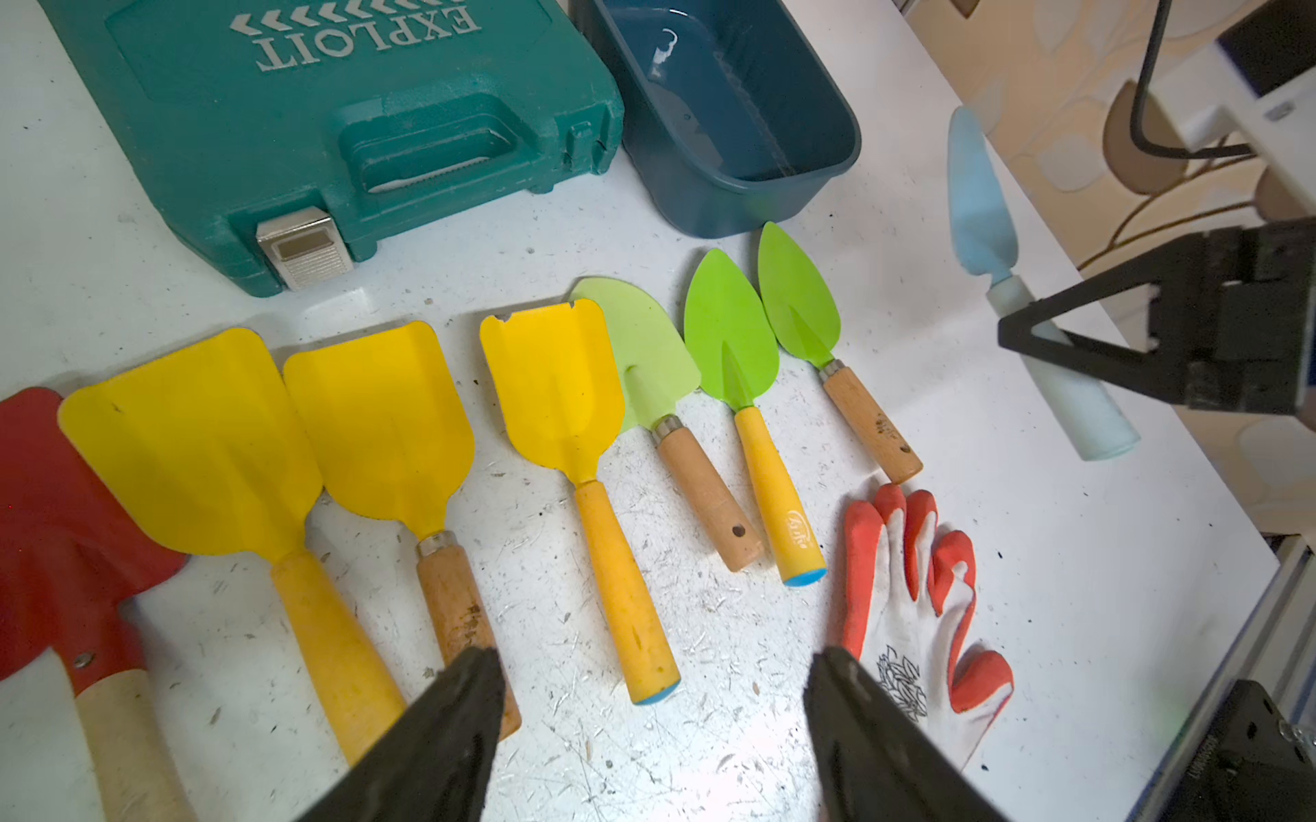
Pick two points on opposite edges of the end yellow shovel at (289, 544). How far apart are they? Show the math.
True span ≈ 15.8 cm
Opposite edges: (145, 365), (380, 657)
Apparent span = √((380 − 145)² + (657 − 365)²) = 375 px
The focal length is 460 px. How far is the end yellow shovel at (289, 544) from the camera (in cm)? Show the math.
Distance = focal length × true span / apparent span = 460 × 15.8 / 375 = 19.4 cm
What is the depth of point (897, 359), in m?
0.370
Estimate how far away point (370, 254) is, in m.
0.256
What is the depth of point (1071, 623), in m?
0.335
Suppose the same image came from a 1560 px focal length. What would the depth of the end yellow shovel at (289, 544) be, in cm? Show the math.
Distance = focal length × true span / apparent span = 1560 × 15.8 / 375 = 65.7 cm
